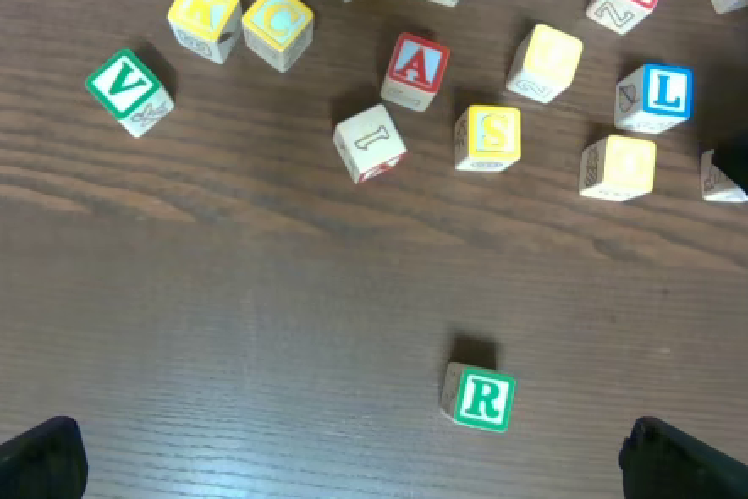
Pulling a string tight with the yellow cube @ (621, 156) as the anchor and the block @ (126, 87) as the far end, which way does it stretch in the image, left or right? left
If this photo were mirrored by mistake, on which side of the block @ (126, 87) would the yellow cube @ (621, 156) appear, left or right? left
